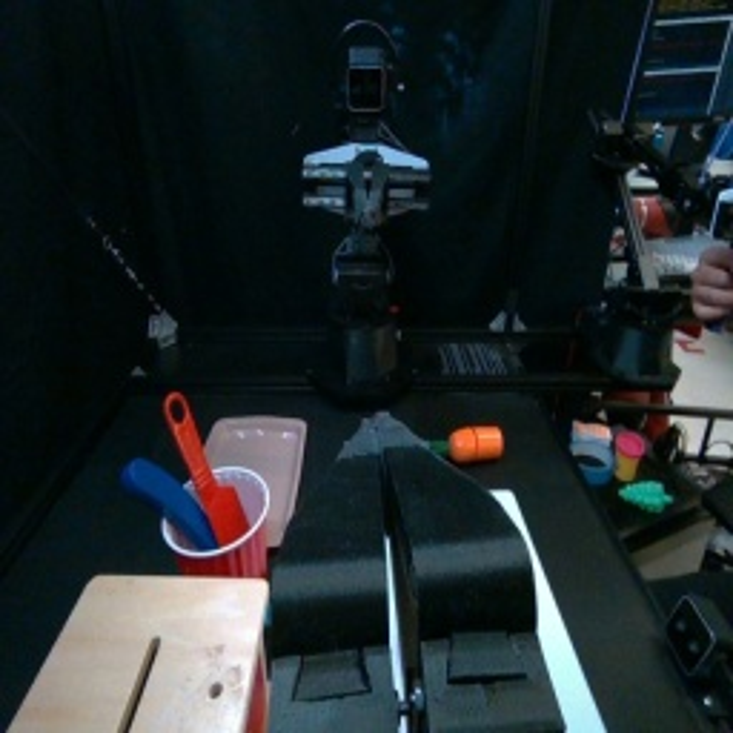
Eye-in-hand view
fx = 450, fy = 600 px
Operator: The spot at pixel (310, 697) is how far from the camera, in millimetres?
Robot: About 67 millimetres.
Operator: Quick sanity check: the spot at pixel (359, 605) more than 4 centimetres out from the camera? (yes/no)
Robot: Yes.
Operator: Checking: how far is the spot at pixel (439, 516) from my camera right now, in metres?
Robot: About 0.085 metres.
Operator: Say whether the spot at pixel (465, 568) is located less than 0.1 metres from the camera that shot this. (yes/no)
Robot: Yes.
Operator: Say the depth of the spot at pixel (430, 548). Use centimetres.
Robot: About 7.9 centimetres.
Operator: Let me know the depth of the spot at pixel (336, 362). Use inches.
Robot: About 26.9 inches.
